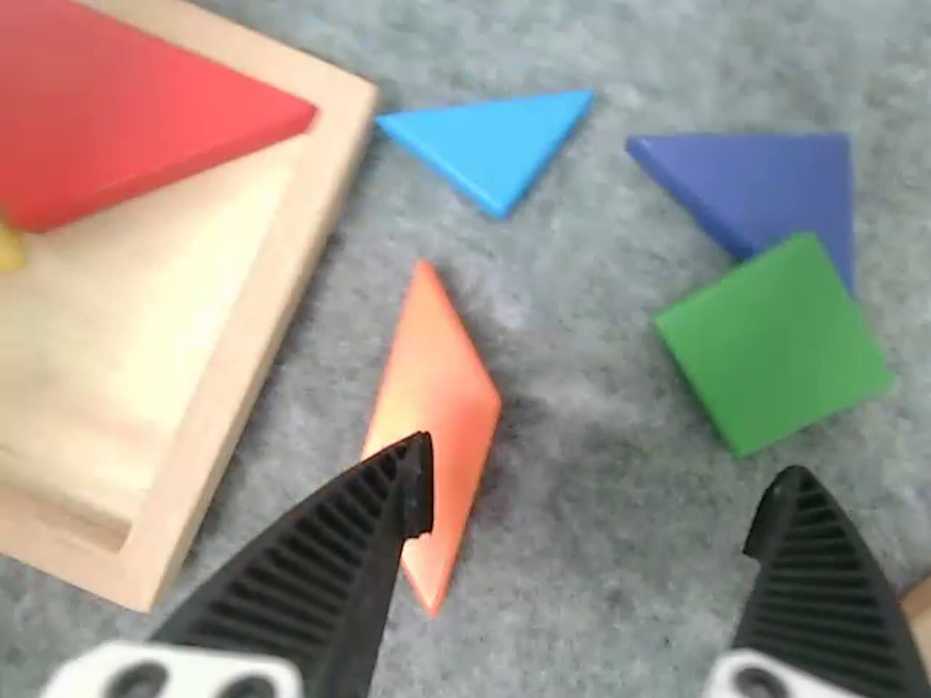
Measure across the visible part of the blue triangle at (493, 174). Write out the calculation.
Physical size ≈ 2.5 cm
Edge pixels: (485, 103), (499, 217)
Apparent size = sqrt((499 - 485)^2 + (217 - 103)^2) = 115 px
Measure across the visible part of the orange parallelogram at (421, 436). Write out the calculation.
Physical size ≈ 2.5 cm
Edge pixels: (371, 423), (486, 454)
Apparent size = sqrt((486 - 371)^2 + (454 - 423)^2) = 119 px
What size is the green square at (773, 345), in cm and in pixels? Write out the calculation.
Physical size ≈ 3.6 cm
Edge pixels: (732, 272), (816, 419)
Apparent size = sqrt((816 - 732)^2 + (419 - 272)^2) = 169 px
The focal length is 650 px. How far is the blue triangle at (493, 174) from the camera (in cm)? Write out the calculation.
Distance = focal length * physical size / apparent size = 650 * 2.5 / 115 = 14.1 cm
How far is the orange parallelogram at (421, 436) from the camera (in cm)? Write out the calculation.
Distance = focal length * physical size / apparent size = 650 * 2.5 / 119 = 13.7 cm
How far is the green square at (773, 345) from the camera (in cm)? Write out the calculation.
Distance = focal length * physical size / apparent size = 650 * 3.6 / 169 = 13.8 cm
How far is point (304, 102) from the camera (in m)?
0.141
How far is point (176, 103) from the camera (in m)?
0.140
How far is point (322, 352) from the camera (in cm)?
14.9
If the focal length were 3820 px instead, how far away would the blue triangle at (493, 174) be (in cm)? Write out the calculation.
Distance = focal length * physical size / apparent size = 3820 * 2.5 / 115 = 83.0 cm
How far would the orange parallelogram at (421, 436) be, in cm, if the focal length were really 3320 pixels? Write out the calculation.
Distance = focal length * physical size / apparent size = 3320 * 2.5 / 119 = 69.7 cm
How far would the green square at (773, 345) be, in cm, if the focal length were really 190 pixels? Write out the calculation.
Distance = focal length * physical size / apparent size = 190 * 3.6 / 169 = 4.0 cm
